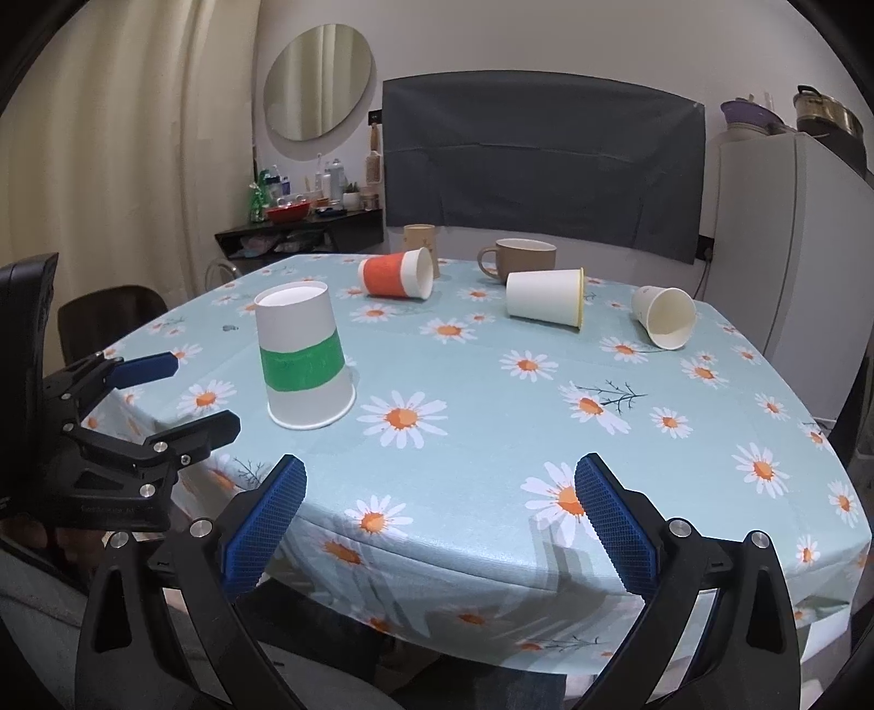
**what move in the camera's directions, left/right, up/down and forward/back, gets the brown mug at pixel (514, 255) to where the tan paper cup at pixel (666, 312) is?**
0.161 m right / 0.099 m down / 0.141 m back

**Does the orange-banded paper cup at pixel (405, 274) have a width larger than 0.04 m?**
yep

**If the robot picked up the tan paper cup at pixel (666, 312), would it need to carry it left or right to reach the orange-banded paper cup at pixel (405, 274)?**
left

